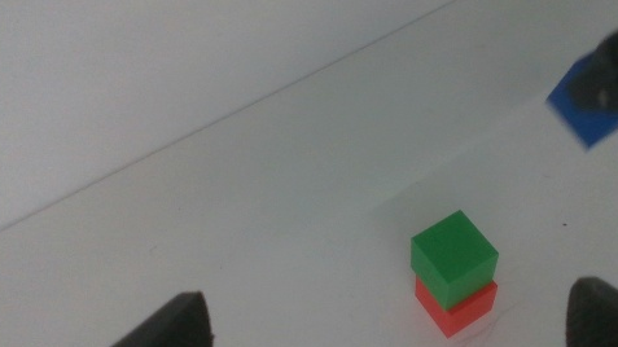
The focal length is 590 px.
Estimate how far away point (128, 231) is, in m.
0.627
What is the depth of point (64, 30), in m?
0.527
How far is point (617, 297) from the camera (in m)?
0.105
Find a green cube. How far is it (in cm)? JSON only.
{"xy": [454, 253], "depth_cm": 45.0}
